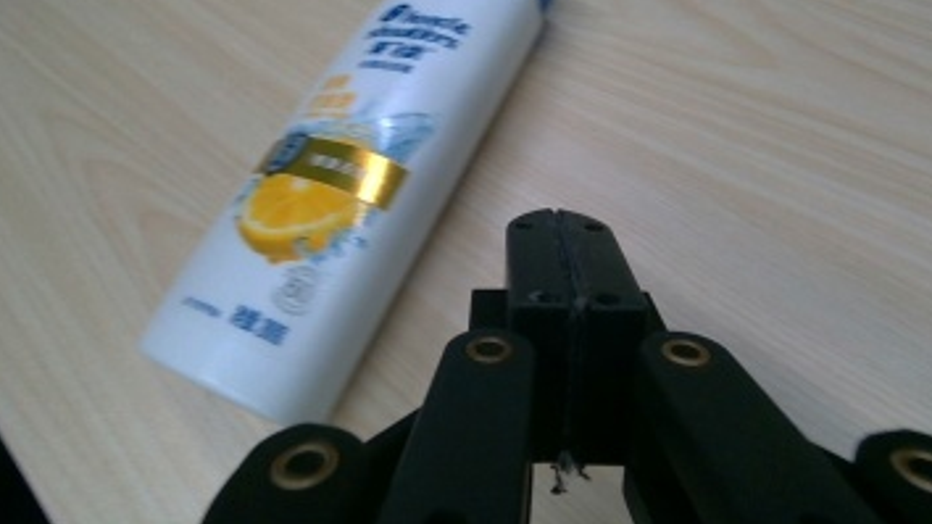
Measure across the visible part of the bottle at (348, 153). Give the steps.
Actual size: about 5.2 cm
Edges: (290, 121), (442, 206)
Size in pixels = sqrt((442 - 290)^2 + (206 - 121)^2) = 174 px
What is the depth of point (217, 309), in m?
0.136
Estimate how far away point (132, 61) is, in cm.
24.5
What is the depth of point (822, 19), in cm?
19.3
